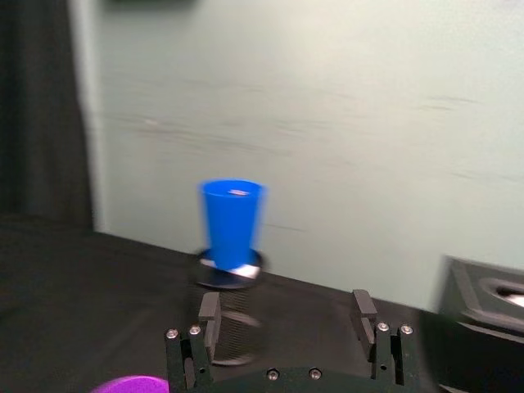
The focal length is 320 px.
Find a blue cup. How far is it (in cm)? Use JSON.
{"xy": [232, 200], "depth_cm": 29.1}
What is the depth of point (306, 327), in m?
0.394
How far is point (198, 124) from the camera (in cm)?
80.6
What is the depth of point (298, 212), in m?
0.781
